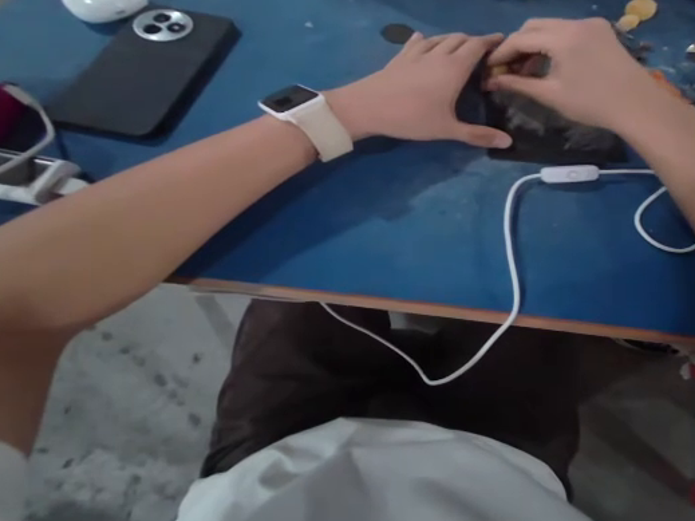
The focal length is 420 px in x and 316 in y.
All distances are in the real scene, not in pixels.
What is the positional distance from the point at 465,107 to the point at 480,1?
0.173 m

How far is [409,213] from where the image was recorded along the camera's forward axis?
296 mm

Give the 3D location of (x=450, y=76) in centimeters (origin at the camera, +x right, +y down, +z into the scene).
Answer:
(7.2, -17.3, 26.3)

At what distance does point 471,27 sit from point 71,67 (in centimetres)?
33.9

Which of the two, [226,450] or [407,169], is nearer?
[407,169]

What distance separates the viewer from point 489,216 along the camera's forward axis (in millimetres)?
289

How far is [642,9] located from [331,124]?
14.26 inches

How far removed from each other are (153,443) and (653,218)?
121.0cm

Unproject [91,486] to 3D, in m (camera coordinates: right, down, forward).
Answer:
(-0.507, 0.598, 1.141)

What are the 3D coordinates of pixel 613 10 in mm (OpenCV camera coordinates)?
(271, -338, 330)

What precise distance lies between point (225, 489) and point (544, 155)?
1.664 ft

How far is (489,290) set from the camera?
11.16 inches

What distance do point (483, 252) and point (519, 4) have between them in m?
0.339

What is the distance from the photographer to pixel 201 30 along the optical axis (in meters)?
0.335

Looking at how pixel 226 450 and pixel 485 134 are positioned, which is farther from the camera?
pixel 226 450

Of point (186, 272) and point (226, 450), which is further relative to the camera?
point (226, 450)

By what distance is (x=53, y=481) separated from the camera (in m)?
1.162

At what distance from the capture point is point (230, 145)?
25.1cm

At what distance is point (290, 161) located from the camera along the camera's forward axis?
26.1 cm

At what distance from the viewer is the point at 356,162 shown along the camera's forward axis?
305 millimetres

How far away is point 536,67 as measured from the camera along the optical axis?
29.3 cm
